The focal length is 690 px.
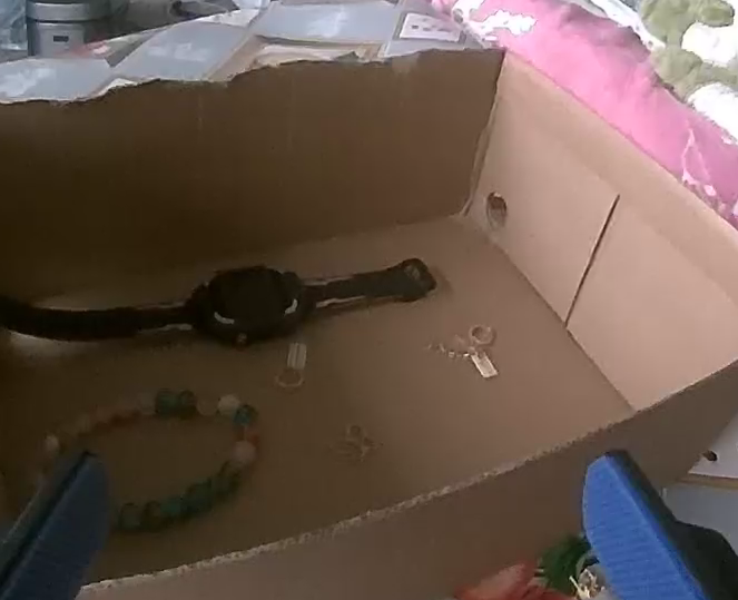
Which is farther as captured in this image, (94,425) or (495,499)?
(94,425)

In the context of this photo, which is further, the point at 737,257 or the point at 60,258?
the point at 60,258

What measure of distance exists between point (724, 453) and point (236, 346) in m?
0.25

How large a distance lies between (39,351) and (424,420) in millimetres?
182

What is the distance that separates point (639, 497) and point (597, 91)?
0.55m

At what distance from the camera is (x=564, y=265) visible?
14.01 inches

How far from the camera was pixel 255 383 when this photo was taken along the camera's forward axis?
1.002 ft

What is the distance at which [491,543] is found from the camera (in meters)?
0.21

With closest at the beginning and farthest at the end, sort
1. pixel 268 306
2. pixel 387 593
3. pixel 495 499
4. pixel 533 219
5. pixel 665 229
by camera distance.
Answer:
pixel 495 499, pixel 387 593, pixel 665 229, pixel 268 306, pixel 533 219

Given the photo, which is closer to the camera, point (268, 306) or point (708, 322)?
point (708, 322)

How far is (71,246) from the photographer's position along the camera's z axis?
0.31m

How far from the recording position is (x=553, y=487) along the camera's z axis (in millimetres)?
190

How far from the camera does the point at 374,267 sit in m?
0.38

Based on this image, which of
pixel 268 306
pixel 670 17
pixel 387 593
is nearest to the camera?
pixel 387 593

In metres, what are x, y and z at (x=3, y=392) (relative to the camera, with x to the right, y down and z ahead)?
(-0.163, 0.042, 0.274)

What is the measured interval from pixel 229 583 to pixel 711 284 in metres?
0.23

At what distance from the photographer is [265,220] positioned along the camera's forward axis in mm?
357

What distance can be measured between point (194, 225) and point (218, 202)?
0.058 feet

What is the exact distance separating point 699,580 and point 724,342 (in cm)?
22.2

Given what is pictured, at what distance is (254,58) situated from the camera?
57.0 cm

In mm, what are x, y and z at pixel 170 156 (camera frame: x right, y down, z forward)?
(-92, -67, 306)

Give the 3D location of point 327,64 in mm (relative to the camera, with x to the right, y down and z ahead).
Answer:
(-19, -113, 315)

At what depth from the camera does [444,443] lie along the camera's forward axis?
29.9cm
